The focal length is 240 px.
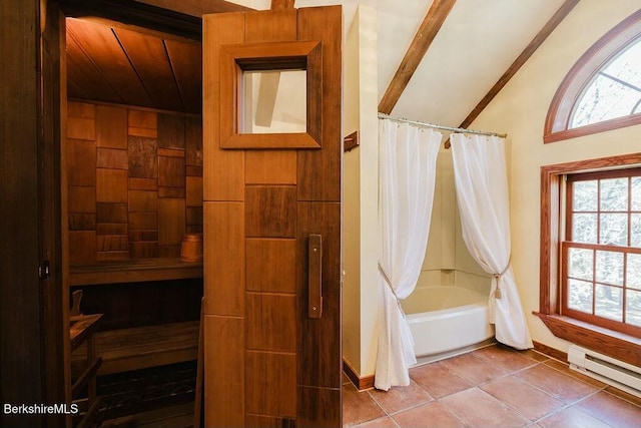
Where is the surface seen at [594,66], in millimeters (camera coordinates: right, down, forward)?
(2197, -1181, 1946)

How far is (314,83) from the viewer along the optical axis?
35.5 inches

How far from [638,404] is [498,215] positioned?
1.49 metres

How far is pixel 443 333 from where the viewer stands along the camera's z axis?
209 cm

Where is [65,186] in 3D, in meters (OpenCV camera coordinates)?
(-1.03, -0.11, 0.98)

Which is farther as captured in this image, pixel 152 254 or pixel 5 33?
pixel 152 254

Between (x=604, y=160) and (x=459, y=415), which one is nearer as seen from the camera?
(x=459, y=415)

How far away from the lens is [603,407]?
5.11 ft

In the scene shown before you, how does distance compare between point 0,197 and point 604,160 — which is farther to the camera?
point 604,160

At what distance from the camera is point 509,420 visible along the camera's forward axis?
147cm

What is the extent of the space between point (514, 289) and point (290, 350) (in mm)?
2386

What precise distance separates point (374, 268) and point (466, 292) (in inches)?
66.4

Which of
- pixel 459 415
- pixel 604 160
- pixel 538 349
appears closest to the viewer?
pixel 459 415

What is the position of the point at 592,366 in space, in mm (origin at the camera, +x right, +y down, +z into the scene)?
(2050, 1148, 1829)

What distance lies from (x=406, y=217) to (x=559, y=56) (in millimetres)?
1921

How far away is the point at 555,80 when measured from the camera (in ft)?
6.93

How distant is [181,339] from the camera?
1.65m

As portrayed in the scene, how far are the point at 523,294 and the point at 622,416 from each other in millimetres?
969

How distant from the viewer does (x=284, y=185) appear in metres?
0.94

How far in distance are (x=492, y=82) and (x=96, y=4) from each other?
10.2 ft

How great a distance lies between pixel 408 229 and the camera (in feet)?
6.59

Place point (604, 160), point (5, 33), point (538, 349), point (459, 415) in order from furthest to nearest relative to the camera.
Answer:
point (538, 349), point (604, 160), point (459, 415), point (5, 33)

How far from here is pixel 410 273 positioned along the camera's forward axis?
6.57 ft
